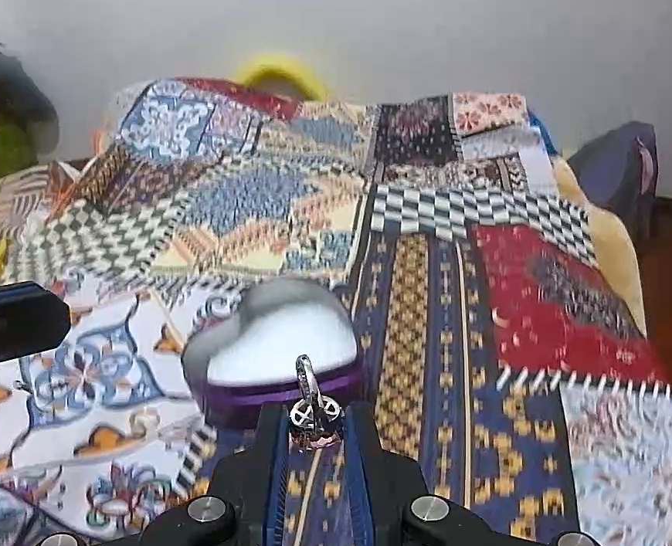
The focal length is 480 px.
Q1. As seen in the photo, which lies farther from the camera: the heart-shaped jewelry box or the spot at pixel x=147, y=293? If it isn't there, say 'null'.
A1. the spot at pixel x=147, y=293

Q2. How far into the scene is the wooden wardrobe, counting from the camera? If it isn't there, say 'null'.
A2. null

